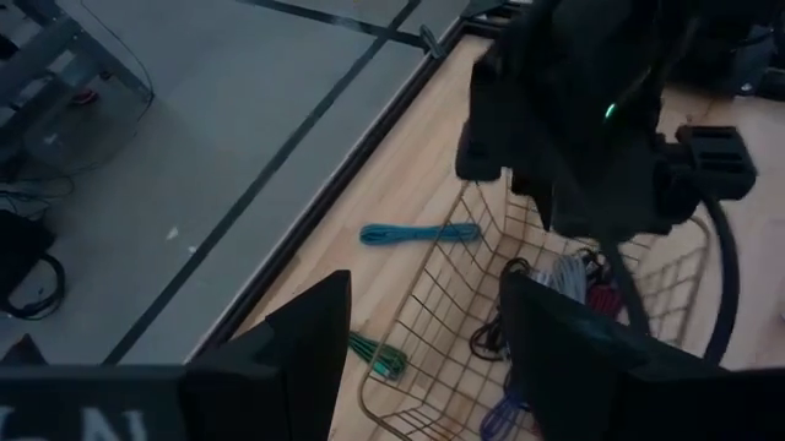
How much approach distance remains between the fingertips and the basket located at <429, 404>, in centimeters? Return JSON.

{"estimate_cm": 25.3}

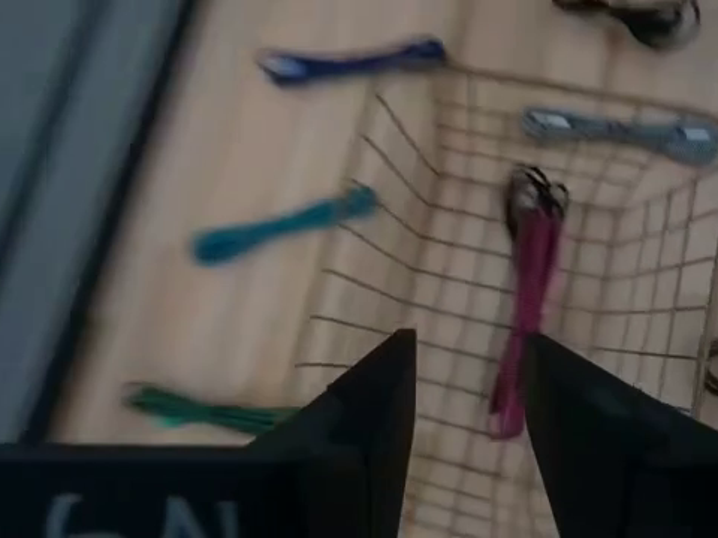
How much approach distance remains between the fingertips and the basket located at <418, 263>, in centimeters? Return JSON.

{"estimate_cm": 29.2}

